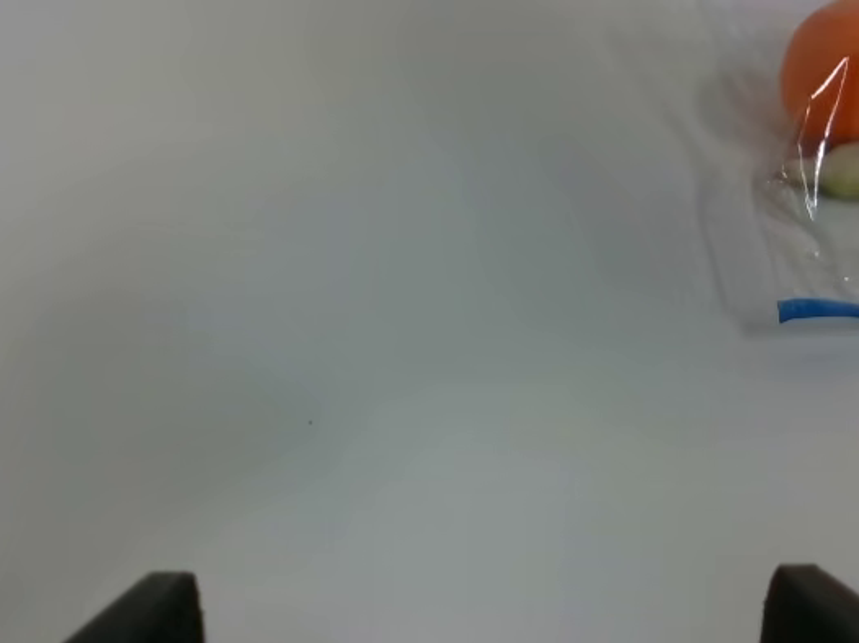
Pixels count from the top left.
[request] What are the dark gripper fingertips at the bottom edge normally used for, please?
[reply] Grasping and holding objects
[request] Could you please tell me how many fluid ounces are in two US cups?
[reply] 16 fluid ounces
[request] Fingertips to the bag near [846, 214]: how far?
[reply] roughly 41.4 centimetres
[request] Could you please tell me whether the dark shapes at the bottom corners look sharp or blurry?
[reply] The dark shapes at the bottom corners look blurry.
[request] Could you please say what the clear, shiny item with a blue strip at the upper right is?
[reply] A clear plastic bag
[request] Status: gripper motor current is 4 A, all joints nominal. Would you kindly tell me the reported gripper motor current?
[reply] 4 A
